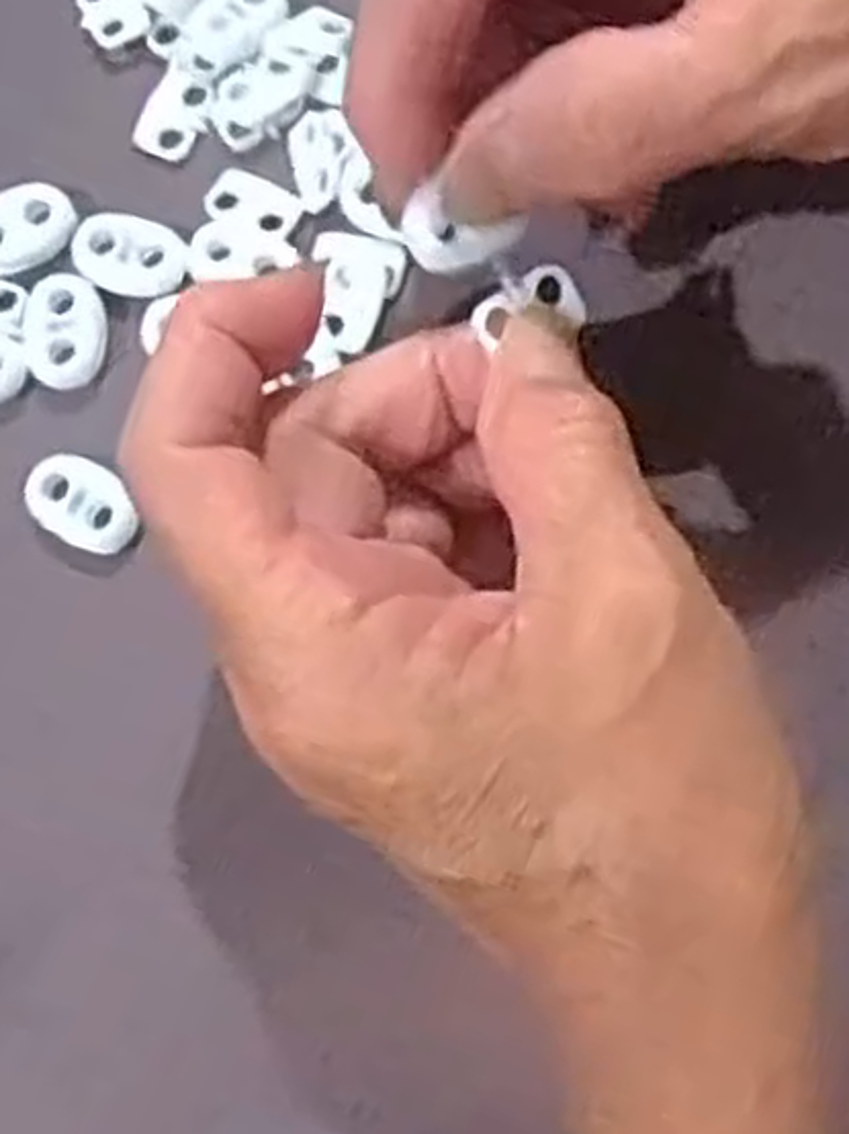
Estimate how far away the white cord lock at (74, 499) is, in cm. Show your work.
Edges: (24, 505), (134, 505)
True size ≈ 2.1 cm
Apparent size = 134 - 24 = 110 px
Focal length ≈ 1460 px
Depth = focal length × true size / apparent size = 1460 × 2.1 / 110 = 27.9 cm
